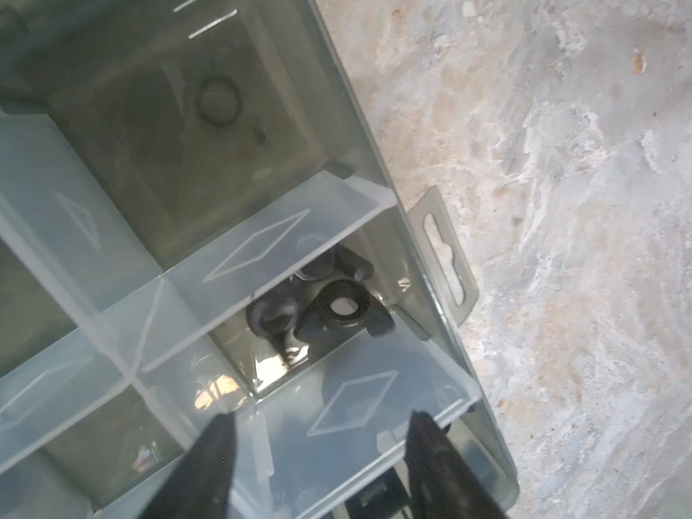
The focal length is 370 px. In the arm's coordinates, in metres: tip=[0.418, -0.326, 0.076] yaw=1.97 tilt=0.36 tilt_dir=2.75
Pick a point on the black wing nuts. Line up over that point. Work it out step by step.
Black wing nuts: at (325, 308)
Going straight down, the gripper lands at: (282, 331)
Offset right in the image ≈ 0.016 m
Offset up in the image ≈ 0.008 m
Image right, in the arm's axes = (cos(yaw), sin(yaw)) = (cos(1.97), sin(1.97)) = (-0.389, 0.921)
Image up, in the arm's axes = (-sin(yaw), cos(yaw)) = (-0.921, -0.389)
Move = offset right × image right + offset up × image up = 0.016 × (-0.389, 0.921) + 0.008 × (-0.921, -0.389) = (-0.014, 0.012) m
Goal = tip + move = (0.418, -0.326) + (-0.014, 0.012) = (0.404, -0.314) m
Length of the move = √((-0.014)² + 0.012²) = 0.018 m
Already lined up (within 0.02 m)? 0.018 < 0.02, so yes
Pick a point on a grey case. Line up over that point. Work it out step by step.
Grey case: at (312, 28)
Going straight down, the gripper lands at: (282, 331)
Offset right in the image ≈ 0.015 m
Offset up in the image ≈ 0.102 m
Image right, in the arm's axes = (cos(yaw), sin(yaw)) = (cos(1.97), sin(1.97)) = (-0.389, 0.921)
Image up, in the arm's axes = (-sin(yaw), cos(yaw)) = (-0.921, -0.389)
Move = offset right × image right + offset up × image up = 0.015 × (-0.389, 0.921) + 0.102 × (-0.921, -0.389) = (-0.100, -0.026) m
Goal = tip + move = (0.418, -0.326) + (-0.100, -0.026) = (0.318, -0.352) m
Length of the move = √((-0.100)² + (-0.026)²) = 0.103 m
Already lined up (within 0.02 m)? 0.103 ≥ 0.02, so no
